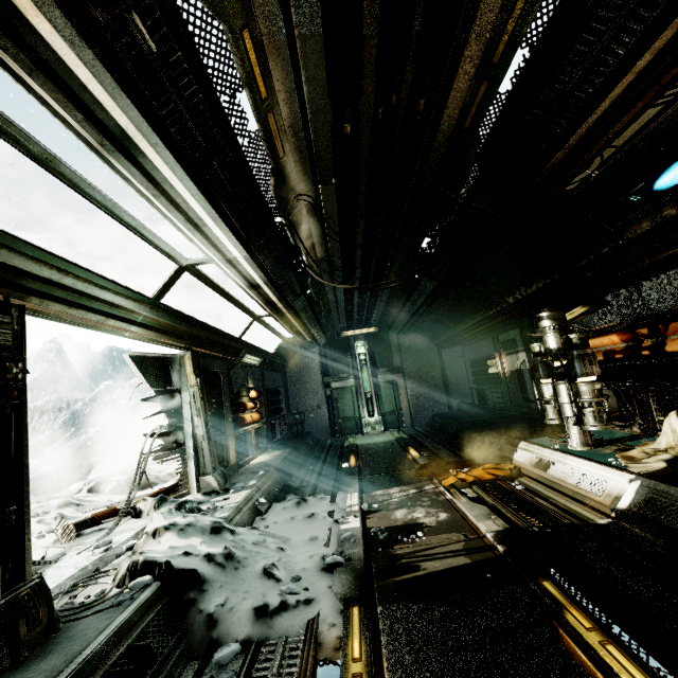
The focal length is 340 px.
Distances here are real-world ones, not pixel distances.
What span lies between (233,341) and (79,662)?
626 centimetres

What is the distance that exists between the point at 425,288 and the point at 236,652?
7.59m

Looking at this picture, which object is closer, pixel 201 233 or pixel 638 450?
pixel 201 233

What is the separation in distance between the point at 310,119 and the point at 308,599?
492cm

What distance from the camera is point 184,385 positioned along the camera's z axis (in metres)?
6.38

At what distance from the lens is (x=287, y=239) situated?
5508 mm

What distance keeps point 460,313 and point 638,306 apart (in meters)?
4.65

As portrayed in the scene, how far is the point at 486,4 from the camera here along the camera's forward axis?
258 centimetres

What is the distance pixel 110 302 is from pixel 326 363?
37.9 ft

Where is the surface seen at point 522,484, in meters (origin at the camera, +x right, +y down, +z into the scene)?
(3.11, 2.46, 5.73)

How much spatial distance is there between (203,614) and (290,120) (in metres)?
4.73

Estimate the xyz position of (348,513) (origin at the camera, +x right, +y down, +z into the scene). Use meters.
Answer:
(0.14, 2.80, 5.45)

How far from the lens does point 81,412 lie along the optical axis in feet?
64.2

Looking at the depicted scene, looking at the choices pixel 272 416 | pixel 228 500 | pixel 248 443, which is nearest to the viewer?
pixel 228 500

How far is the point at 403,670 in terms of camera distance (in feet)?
7.84

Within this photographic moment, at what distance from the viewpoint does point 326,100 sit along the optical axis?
11.5ft

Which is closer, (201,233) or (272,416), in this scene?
(201,233)

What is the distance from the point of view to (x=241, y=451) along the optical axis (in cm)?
873

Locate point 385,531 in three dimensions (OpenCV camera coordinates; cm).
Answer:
(64, 266, 469)

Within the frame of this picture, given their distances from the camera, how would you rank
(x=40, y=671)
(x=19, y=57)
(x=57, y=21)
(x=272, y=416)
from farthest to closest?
(x=272, y=416) > (x=40, y=671) > (x=19, y=57) > (x=57, y=21)

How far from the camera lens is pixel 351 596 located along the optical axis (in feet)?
10.6

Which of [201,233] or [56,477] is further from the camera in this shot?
[56,477]

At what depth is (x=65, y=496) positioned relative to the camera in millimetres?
8203
